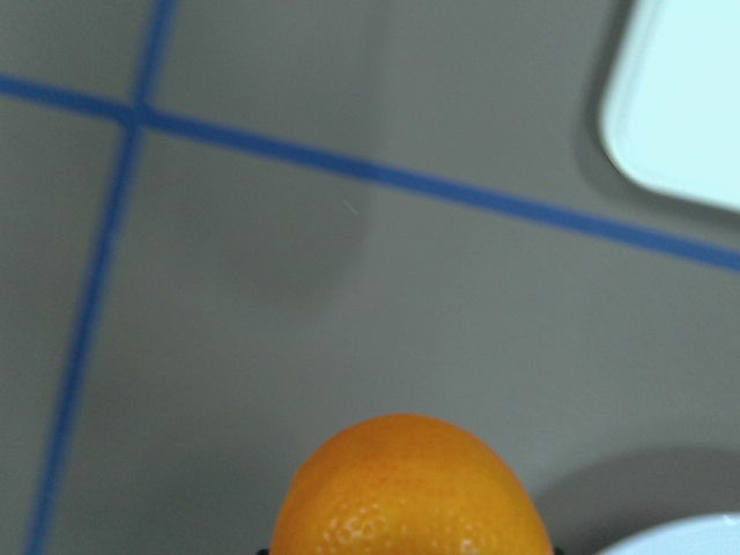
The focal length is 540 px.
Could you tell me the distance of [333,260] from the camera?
26.6 cm

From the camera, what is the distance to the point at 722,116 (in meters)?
0.254

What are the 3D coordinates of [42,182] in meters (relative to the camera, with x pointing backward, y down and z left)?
(-0.262, -0.048, 0.160)

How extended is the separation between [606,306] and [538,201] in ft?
0.206

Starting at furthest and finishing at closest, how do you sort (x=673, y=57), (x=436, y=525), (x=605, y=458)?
1. (x=605, y=458)
2. (x=673, y=57)
3. (x=436, y=525)

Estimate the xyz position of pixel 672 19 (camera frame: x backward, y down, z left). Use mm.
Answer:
(-249, -122, -140)

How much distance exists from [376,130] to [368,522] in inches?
7.39

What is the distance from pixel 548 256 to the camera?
0.868 feet

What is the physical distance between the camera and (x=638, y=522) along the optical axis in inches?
11.00

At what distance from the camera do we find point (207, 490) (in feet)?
0.919

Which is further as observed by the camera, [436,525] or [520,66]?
[520,66]

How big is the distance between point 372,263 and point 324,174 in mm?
49

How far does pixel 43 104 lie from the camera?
258 millimetres

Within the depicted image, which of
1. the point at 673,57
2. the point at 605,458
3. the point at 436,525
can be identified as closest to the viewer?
the point at 436,525

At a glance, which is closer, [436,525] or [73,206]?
[436,525]

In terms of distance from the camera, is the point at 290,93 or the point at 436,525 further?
the point at 290,93

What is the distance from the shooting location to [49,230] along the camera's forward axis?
265 millimetres

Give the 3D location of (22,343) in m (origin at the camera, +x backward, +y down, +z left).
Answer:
(-0.271, 0.032, 0.176)

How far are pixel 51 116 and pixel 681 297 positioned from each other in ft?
1.052

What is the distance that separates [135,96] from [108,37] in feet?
0.098

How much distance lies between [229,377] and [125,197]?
0.103m

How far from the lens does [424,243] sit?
0.265 meters

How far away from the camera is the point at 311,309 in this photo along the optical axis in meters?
0.269
